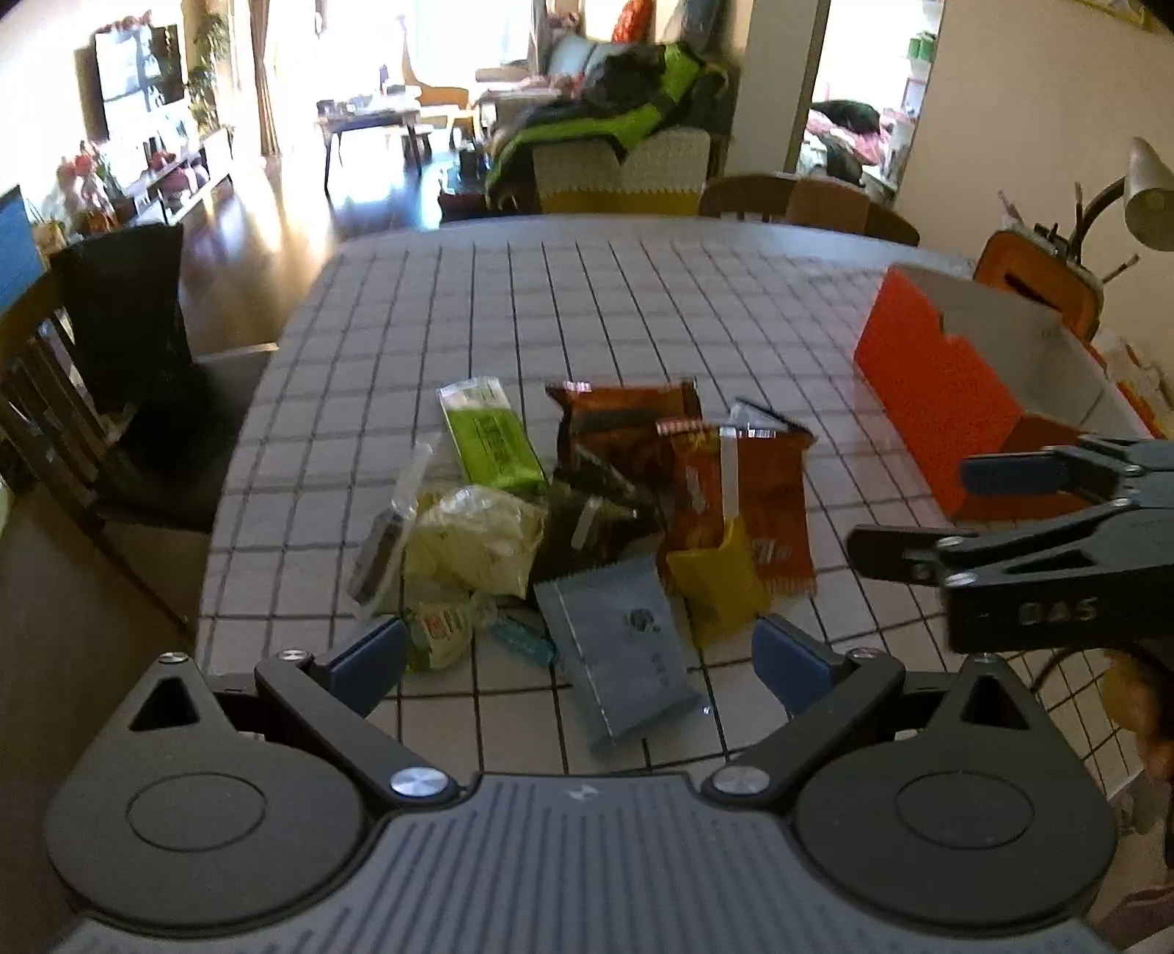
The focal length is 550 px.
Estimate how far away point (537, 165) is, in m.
1.748
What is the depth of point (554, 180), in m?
1.804
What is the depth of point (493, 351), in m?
0.438
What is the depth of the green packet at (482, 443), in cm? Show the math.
True size ≈ 4.6 cm
Edges: (458, 454), (522, 426)
Size in the image = √((522 − 458)² + (454 − 426)²) = 70 px
Distance = focal length × true size / size in the image = 550 × 4.6 / 70 = 36.1 cm
